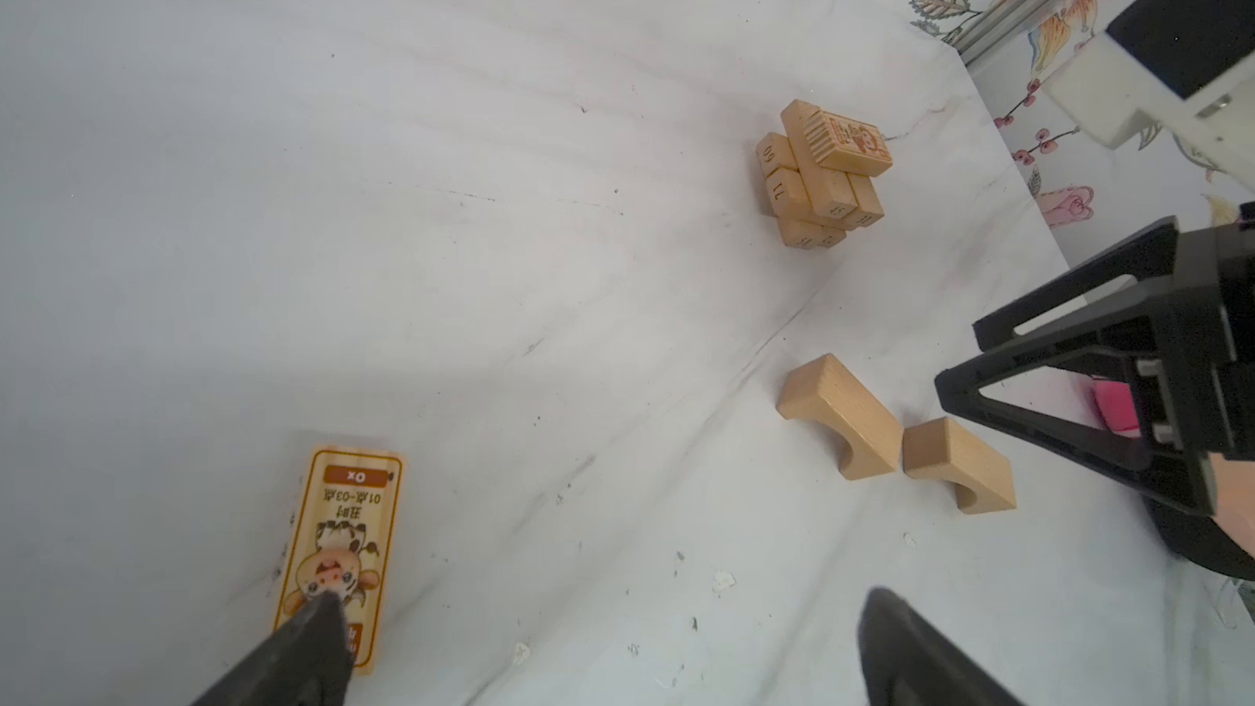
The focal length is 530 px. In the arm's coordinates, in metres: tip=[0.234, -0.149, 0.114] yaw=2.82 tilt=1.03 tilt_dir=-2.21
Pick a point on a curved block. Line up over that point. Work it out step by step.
Curved block: at (824, 397)
Going straight down, the gripper lands at: (454, 624)
Error right in the image ≈ 0.167 m
Error up in the image ≈ 0.094 m
Image right, in the arm's axes = (cos(yaw), sin(yaw)) = (cos(2.82), sin(2.82)) = (-0.949, 0.316)
Image up, in the arm's axes = (-sin(yaw), cos(yaw)) = (-0.316, -0.949)
Move = error right × image right + error up × image up = 0.167 × (-0.949, 0.316) + 0.094 × (-0.316, -0.949) = (-0.188, -0.036) m
Goal = tip + move = (0.234, -0.149) + (-0.188, -0.036) = (0.046, -0.185) m
Distance to move = √((-0.188)² + (-0.036)²) = 0.191 m
Already lined up (within 0.02 m)? 0.191 ≥ 0.02, so no
